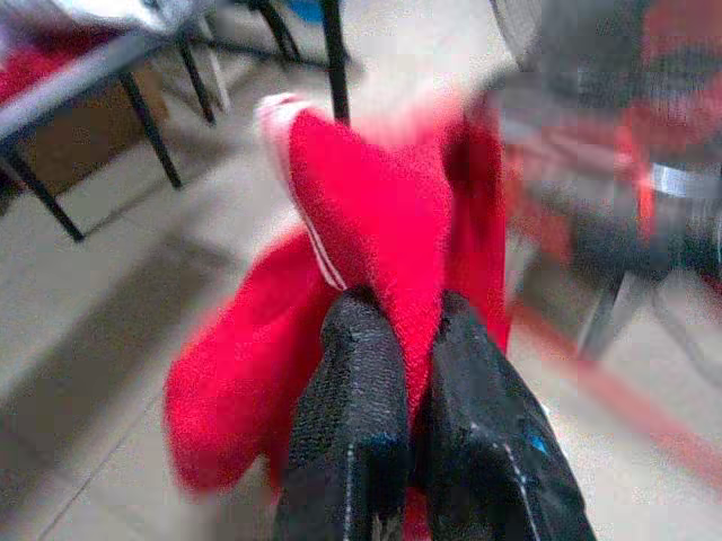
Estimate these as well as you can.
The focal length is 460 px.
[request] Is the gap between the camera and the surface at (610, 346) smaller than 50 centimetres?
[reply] No
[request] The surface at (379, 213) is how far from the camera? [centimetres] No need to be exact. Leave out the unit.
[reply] 8
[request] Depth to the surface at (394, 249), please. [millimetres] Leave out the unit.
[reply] 77
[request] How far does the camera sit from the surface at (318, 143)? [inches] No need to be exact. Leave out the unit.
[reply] 4
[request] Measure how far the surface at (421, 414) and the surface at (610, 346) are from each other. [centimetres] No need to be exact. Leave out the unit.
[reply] 102
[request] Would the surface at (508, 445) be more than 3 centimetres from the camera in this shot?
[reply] Yes
